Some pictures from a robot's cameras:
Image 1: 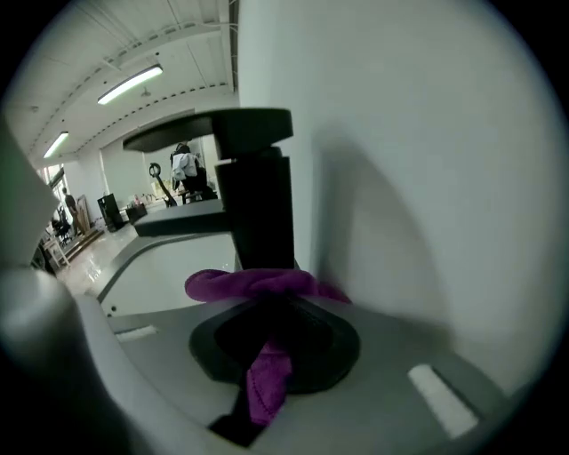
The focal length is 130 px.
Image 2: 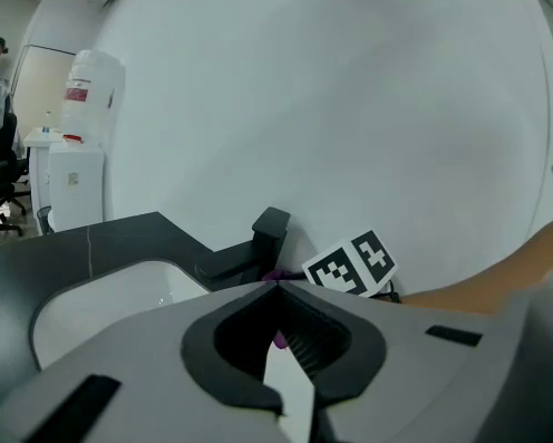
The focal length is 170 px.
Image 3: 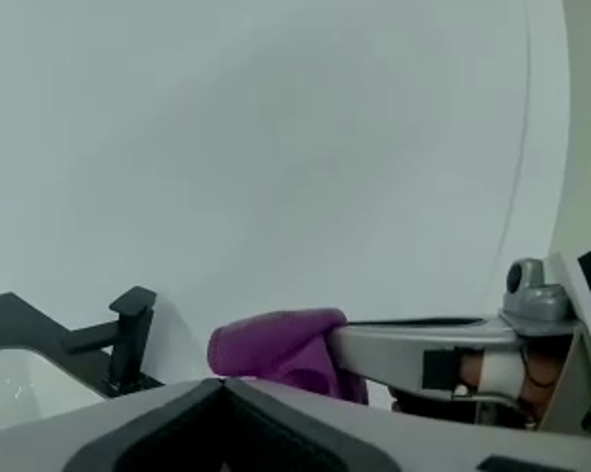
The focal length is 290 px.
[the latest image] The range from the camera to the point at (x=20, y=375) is 13.8 in.
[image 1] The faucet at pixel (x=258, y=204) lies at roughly 3.6 in from the camera.
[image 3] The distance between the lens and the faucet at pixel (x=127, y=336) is 15.7 in.
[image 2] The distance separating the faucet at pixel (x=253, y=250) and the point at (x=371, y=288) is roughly 7.0 in.
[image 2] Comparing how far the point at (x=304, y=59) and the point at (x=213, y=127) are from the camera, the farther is the point at (x=213, y=127).
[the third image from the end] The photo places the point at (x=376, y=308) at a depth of 2.5 in.
